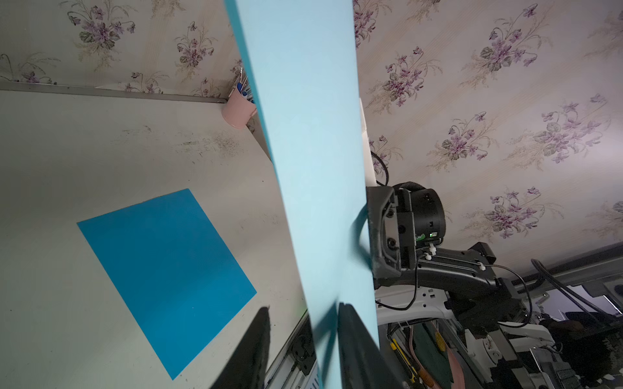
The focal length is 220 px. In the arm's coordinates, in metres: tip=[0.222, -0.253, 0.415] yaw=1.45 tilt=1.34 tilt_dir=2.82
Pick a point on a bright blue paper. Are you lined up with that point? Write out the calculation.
Bright blue paper: pixel (182, 284)
Where the gripper would land if lowered vertically: (308, 315)
Offset right in the picture: about 0.023 m (measured parallel to the ground, though from here the point appears left of the landing spot)
Offset up in the picture: about 0.159 m
Picture right, in the arm's axes = (cos(yaw), sin(yaw)) = (cos(1.45), sin(1.45)) = (0.121, 0.993)
Picture up, in the arm's axes = (-sin(yaw), cos(yaw)) = (-0.993, 0.121)
Move = offset right * picture right + offset up * picture up = 0.023 * (0.121, 0.993) + 0.159 * (-0.993, 0.121) = (-0.155, 0.042) m
Goal = tip + move = (0.222, -0.253) + (-0.155, 0.042) = (0.067, -0.211) m
Distance to move = sqrt((-0.155)^2 + 0.042^2) = 0.161 m
Lined up (within 0.02 m)? 0.161 >= 0.02, so no
